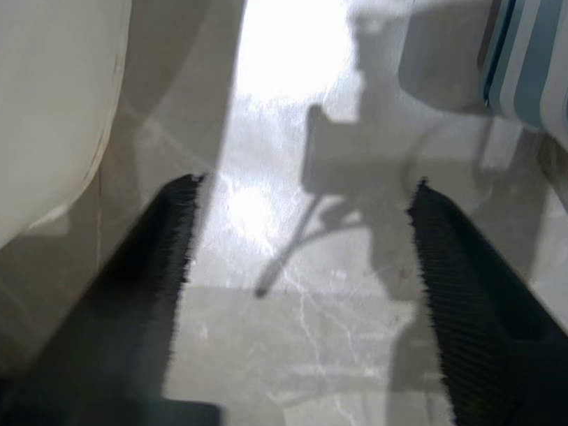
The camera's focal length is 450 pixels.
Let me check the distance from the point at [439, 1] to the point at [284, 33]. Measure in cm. 10.6 cm
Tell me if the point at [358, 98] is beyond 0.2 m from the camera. Yes
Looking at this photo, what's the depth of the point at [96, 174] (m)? 0.366 m
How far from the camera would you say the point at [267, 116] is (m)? 0.343 m
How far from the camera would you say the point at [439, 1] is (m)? 0.312 m
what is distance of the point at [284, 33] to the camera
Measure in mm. 324 mm
